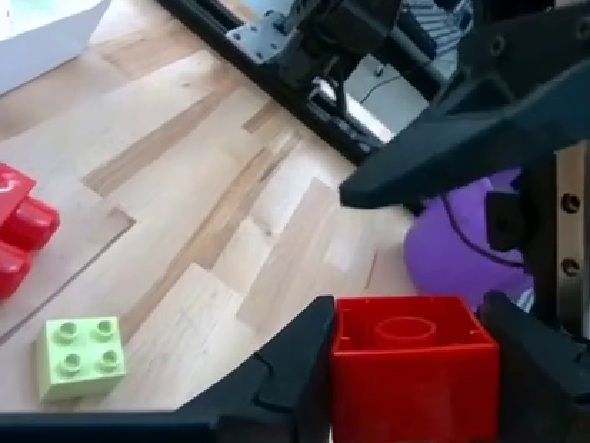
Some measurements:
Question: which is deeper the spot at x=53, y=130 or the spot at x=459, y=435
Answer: spot at x=53, y=130

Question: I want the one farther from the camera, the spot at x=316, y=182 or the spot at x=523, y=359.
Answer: spot at x=316, y=182

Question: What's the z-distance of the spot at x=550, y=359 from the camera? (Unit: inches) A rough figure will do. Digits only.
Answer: 3

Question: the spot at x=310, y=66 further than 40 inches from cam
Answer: No.

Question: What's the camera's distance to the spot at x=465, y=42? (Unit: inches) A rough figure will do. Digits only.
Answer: 5

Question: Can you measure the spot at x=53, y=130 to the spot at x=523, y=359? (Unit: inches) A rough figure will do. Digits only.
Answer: 13

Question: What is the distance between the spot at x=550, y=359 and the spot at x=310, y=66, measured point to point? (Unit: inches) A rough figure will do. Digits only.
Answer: 20

